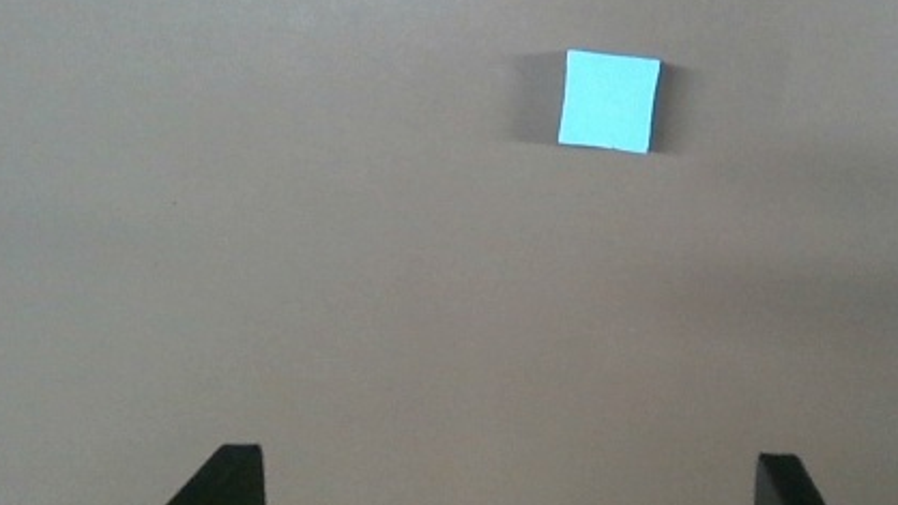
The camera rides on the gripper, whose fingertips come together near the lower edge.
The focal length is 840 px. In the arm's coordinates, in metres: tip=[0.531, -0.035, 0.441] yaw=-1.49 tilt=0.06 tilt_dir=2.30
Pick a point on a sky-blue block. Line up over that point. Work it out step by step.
Sky-blue block: pixel (611, 89)
Going straight down, the gripper lands at: (580, 193)
Offset right in the image ≈ 0.022 m
Offset up in the image ≈ 0.075 m
Image right, in the arm's axes = (cos(yaw), sin(yaw)) = (cos(-1.49), sin(-1.49)) = (0.081, -0.997)
Image up, in the arm's axes = (-sin(yaw), cos(yaw)) = (0.997, 0.081)
Move = offset right × image right + offset up × image up = 0.022 × (0.081, -0.997) + 0.075 × (0.997, 0.081) = (0.077, -0.016) m
New position = tip + move = (0.531, -0.035) + (0.077, -0.016) = (0.608, -0.051) m
Distance to move = √(0.077² + (-0.016)²) = 0.079 m
Lined up to begin with (within 0.02 m)? 0.079 ≥ 0.02, so no
